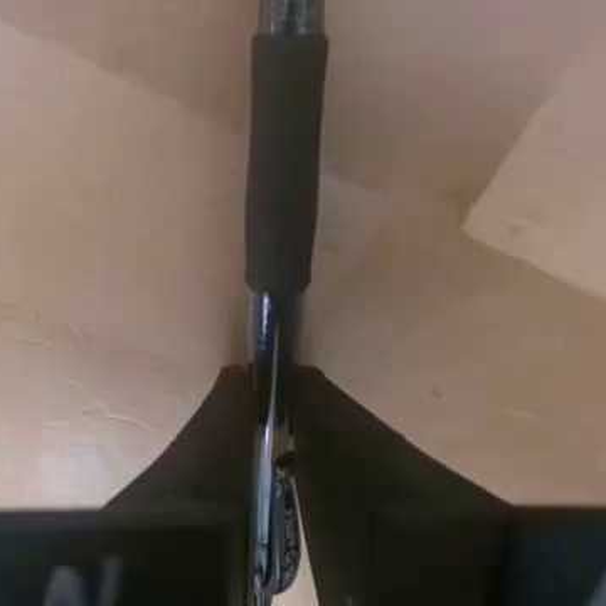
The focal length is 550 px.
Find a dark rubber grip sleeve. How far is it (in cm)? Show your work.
Location: (288, 56)
Opposite edges: (280, 294), (290, 36)
Apparent span = sqrt((290 - 280)^2 + (294 - 36)^2) = 258 px
Actual span ≈ 4.0 cm
Depth = focal length * actual span / apparent span = 550 * 4.0 / 258 = 8.5 cm
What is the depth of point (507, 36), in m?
0.09
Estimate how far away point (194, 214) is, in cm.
9.8
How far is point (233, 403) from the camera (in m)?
0.09
